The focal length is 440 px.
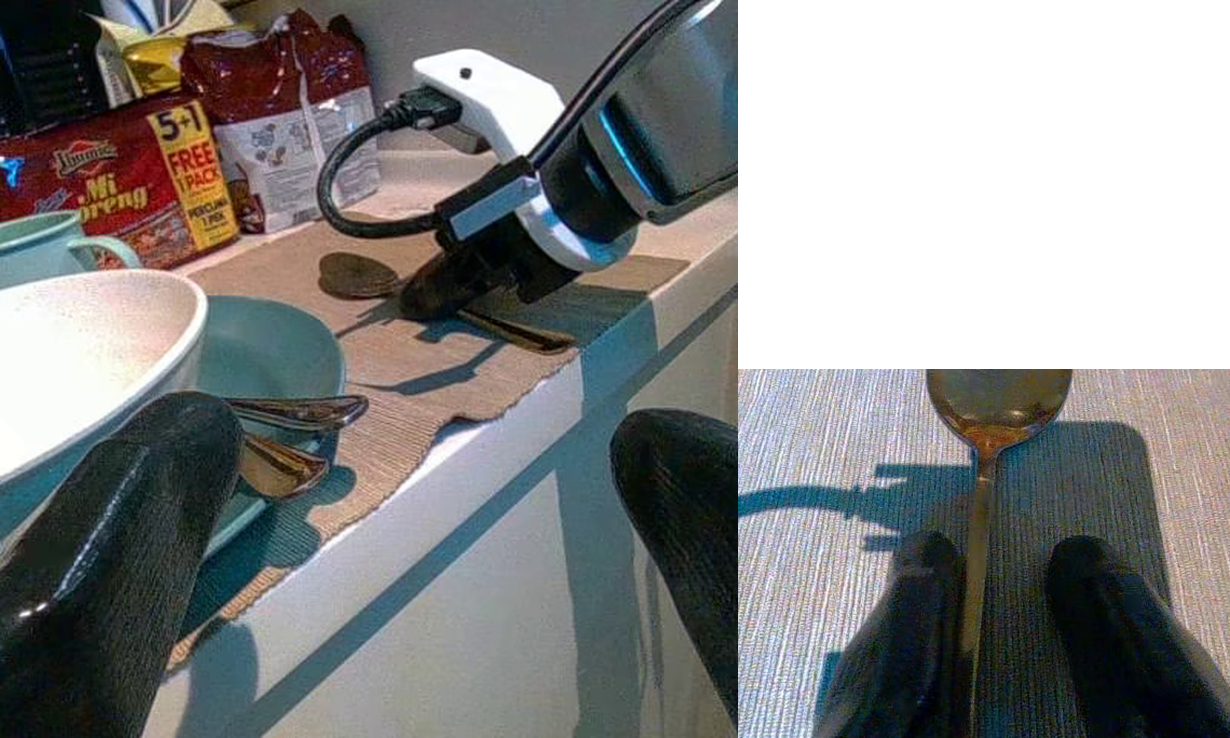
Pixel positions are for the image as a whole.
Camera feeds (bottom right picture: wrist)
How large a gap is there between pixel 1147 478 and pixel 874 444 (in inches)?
3.01

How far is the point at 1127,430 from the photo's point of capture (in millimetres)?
125

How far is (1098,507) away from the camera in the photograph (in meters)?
0.117

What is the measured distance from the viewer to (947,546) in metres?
0.100

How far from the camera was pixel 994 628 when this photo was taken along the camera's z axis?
0.103 m

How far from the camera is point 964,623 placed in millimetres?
98

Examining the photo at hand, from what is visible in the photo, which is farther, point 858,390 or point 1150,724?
point 858,390

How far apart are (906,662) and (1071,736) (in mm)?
47

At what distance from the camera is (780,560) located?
0.107 m

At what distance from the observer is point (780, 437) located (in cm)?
12.0

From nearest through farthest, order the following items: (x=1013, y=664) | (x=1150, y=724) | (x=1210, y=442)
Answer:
(x=1150, y=724) → (x=1013, y=664) → (x=1210, y=442)

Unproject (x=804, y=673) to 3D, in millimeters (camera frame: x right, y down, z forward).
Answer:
(-40, 26, 97)

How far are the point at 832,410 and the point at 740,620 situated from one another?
6.3 cm

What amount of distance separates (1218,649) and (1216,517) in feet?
0.113

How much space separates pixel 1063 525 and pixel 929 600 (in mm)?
52

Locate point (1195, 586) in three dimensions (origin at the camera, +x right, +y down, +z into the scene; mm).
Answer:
(52, 8, 109)

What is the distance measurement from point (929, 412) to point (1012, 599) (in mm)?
59

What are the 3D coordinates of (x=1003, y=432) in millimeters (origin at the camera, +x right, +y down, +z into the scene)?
(5, -32, 114)

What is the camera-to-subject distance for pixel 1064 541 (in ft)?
0.361

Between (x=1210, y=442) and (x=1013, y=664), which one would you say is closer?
(x=1013, y=664)

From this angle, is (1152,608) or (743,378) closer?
(1152,608)

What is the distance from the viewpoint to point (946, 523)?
111 mm

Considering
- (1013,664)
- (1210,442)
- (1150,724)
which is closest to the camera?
(1150,724)
